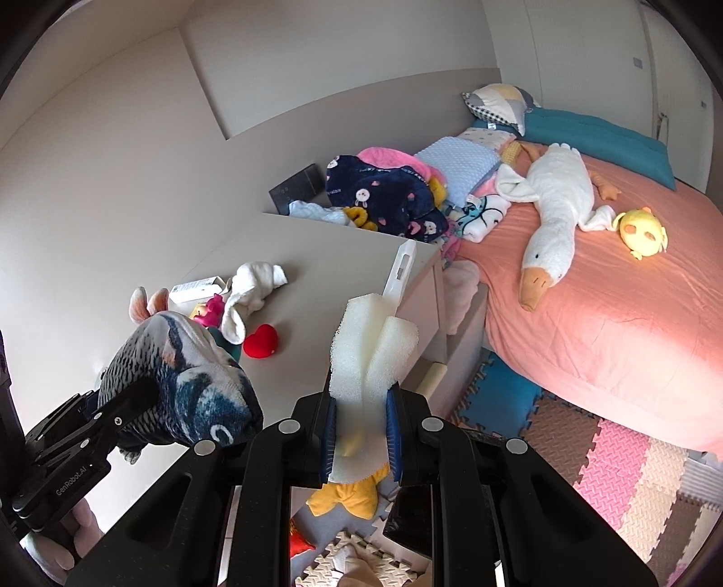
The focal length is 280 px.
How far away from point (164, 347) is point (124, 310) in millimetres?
533

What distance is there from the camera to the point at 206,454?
0.199 ft

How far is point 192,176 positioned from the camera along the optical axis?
1.604 feet

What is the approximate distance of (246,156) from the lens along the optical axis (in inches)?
22.46

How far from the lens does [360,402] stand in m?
0.102

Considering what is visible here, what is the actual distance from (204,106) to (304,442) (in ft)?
2.261

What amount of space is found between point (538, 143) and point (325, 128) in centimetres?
131.2

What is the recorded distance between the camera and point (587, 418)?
0.692 meters

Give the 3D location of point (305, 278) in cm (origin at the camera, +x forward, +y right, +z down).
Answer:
(41.2, -8.4, -3.8)

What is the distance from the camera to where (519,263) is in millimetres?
664

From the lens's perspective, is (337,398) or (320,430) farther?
(337,398)

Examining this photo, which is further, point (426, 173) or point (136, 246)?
point (426, 173)

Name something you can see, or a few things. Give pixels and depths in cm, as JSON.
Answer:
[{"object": "red heart", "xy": [261, 341], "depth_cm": 31.8}, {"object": "white sponge brush", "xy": [375, 352], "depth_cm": 11.0}, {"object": "white goose plush", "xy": [551, 212], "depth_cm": 65.1}]

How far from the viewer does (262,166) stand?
61.3 centimetres

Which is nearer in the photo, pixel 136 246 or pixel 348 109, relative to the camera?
pixel 136 246

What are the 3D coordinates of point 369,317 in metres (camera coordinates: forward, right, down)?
(0.118, 0.004, 0.006)

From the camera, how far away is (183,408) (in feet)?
0.372

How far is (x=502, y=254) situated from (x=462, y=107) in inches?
46.25
